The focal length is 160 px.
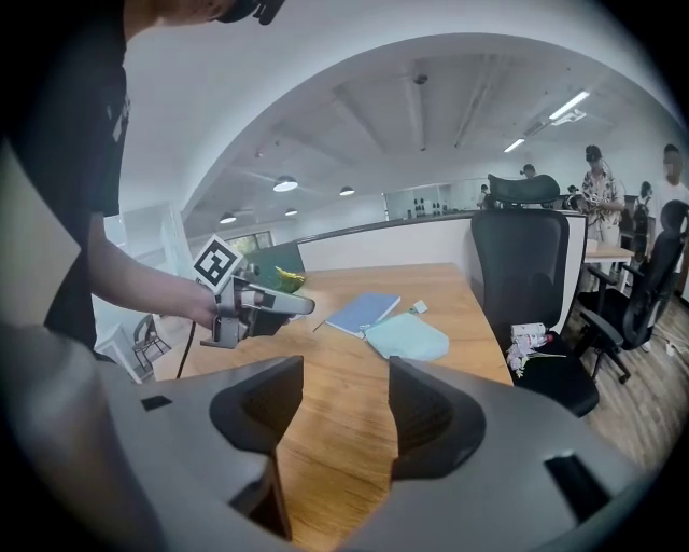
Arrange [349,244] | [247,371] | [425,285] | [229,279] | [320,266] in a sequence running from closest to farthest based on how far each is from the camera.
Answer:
[247,371] → [229,279] → [425,285] → [349,244] → [320,266]

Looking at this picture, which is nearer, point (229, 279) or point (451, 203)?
point (229, 279)

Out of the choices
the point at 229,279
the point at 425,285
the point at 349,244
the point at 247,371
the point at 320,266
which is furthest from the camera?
the point at 320,266

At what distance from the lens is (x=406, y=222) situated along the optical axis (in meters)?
0.778

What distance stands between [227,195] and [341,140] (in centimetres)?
323.0

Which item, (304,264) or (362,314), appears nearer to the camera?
(362,314)

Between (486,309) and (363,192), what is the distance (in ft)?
18.606

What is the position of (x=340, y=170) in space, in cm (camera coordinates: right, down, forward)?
(-18.6, -334.8, 459.2)

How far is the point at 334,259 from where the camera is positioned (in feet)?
3.402

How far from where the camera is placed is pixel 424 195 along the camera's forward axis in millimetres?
4847

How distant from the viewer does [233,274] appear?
20.2cm

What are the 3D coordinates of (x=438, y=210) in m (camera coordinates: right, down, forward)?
(3.059, -2.228, 4.802)

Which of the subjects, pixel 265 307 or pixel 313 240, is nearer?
pixel 265 307

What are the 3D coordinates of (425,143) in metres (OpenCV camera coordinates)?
(2.409, -4.078, 3.872)

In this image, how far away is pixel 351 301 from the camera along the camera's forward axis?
0.584 metres

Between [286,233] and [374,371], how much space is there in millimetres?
5749

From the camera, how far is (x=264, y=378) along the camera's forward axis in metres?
0.071

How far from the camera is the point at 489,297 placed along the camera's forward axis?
581 millimetres

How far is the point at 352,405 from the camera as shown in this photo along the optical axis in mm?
228

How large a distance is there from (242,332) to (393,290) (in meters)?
0.509

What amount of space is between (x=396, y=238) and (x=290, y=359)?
82.6 cm

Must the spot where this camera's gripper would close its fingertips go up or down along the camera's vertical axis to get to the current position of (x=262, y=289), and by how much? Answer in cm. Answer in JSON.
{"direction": "up", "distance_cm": 3.6}

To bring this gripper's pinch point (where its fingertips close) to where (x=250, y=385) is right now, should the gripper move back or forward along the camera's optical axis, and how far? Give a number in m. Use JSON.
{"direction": "back", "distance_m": 0.045}

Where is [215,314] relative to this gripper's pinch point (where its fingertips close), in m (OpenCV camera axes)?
(-0.189, 0.002, 0.097)

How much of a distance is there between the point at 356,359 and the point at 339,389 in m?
0.078

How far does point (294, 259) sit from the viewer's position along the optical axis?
3.788ft

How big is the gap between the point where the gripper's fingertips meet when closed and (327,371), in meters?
0.249
